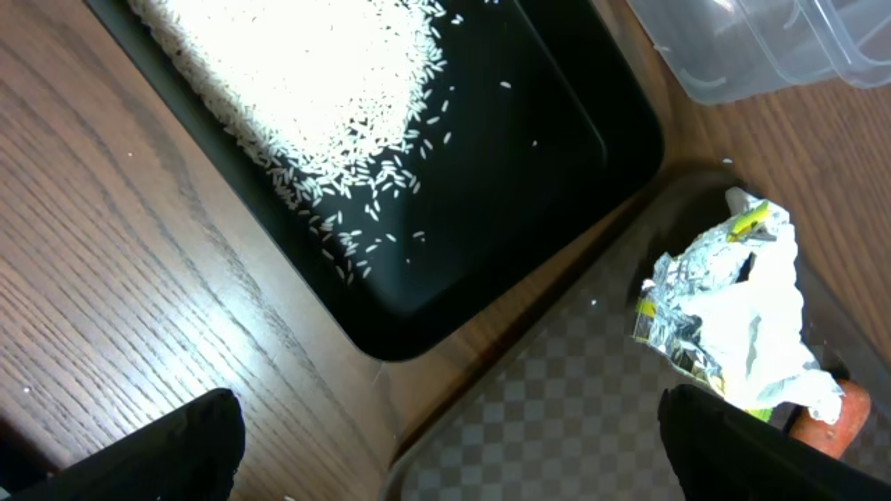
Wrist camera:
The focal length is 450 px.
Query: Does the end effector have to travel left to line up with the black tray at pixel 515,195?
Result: nope
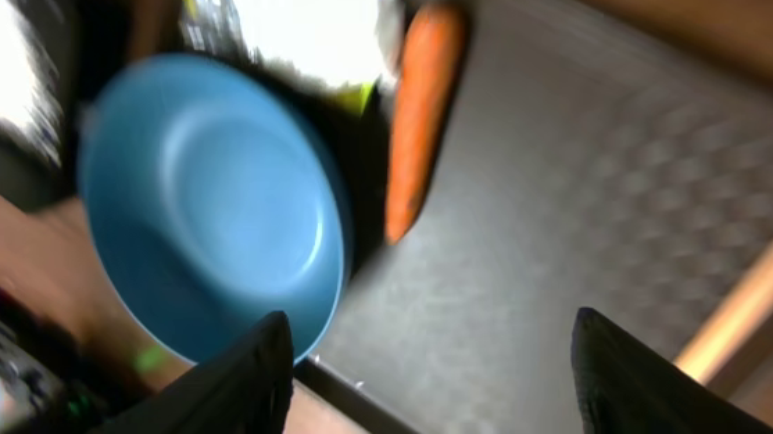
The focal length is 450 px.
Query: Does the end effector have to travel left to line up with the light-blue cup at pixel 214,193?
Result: yep
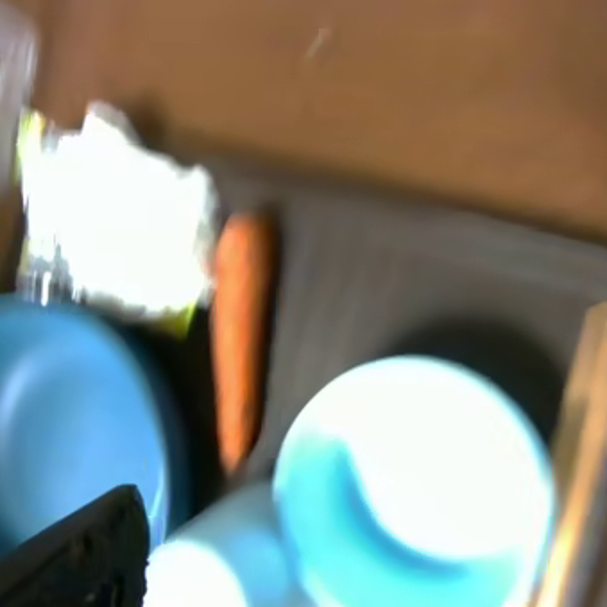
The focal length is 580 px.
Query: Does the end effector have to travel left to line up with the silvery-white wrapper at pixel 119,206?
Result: yep
